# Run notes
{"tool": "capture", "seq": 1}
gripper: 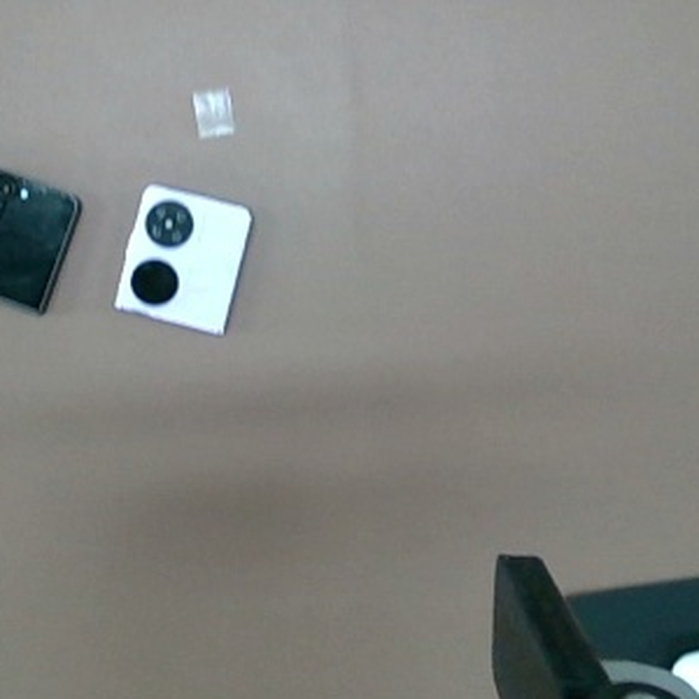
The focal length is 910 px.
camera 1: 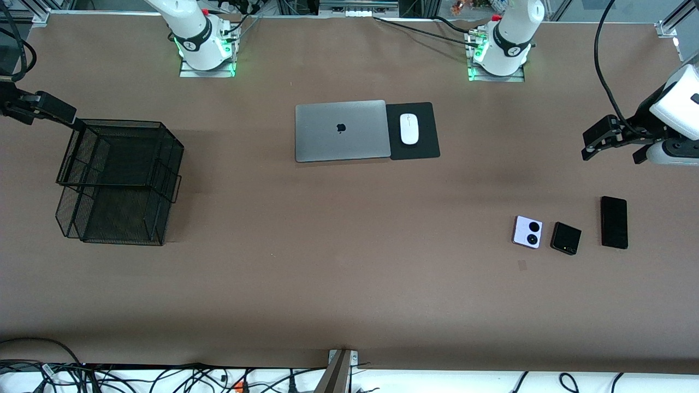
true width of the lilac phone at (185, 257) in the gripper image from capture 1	0.076 meters
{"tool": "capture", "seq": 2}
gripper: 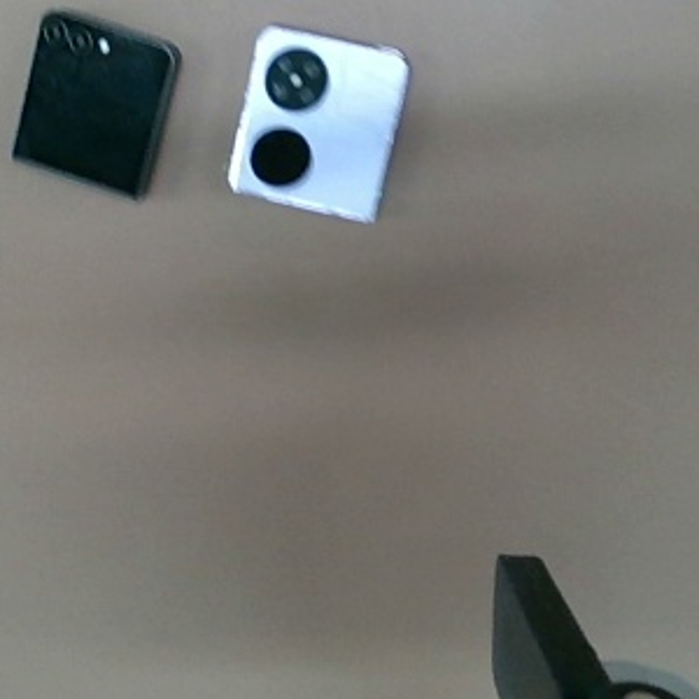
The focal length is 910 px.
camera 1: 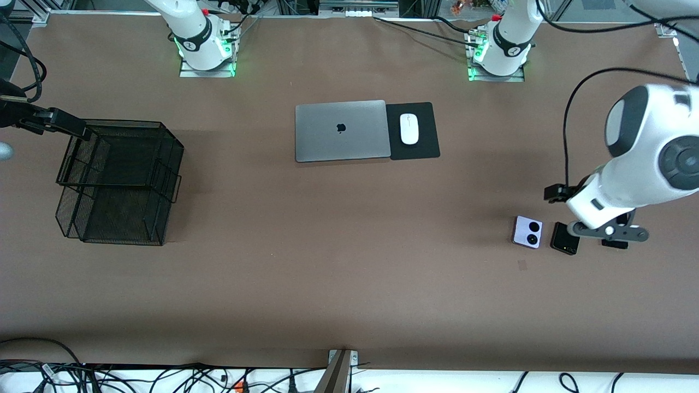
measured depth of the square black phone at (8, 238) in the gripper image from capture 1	0.598 meters
